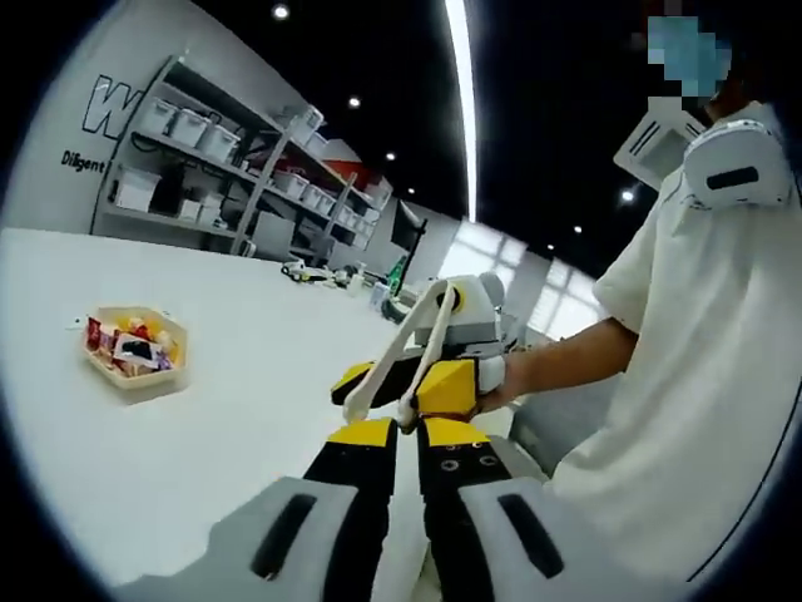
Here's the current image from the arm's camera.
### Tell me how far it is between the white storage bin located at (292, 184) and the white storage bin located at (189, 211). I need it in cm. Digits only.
121.4

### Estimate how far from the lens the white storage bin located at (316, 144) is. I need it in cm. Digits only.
258.7

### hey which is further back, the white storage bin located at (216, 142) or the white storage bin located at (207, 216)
white storage bin located at (207, 216)

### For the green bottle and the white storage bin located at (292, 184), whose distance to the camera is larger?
white storage bin

